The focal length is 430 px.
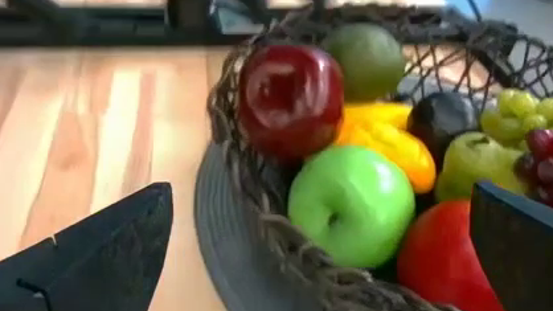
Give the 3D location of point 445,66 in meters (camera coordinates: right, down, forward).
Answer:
(0.208, -0.109, 0.520)

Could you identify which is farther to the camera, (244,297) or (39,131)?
(39,131)

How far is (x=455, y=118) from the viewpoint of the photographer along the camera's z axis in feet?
1.063

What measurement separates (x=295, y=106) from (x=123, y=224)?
0.665 ft

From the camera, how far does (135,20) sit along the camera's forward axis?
0.504 meters

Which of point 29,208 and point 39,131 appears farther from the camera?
point 39,131

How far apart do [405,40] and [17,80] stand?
449 mm

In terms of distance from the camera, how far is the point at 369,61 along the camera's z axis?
344 mm

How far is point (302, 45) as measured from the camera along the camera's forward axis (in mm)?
291

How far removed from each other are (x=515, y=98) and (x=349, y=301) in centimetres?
22.2

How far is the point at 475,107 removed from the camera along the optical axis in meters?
0.333

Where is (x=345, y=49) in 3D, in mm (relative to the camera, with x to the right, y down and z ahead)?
(56, -85, 342)

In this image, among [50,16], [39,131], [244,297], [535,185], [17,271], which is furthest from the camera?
[50,16]

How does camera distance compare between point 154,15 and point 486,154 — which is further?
point 154,15

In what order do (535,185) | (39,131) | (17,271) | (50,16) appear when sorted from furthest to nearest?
(50,16)
(39,131)
(535,185)
(17,271)

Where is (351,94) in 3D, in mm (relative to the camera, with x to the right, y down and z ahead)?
(63, -51, 359)

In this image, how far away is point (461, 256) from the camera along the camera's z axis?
0.743 ft

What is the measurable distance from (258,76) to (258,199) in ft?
0.330

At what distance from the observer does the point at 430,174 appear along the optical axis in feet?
1.021

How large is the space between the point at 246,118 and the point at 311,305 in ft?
0.423

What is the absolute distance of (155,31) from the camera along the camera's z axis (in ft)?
1.616

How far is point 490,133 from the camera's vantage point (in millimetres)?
337

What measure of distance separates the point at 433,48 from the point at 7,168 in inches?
18.52
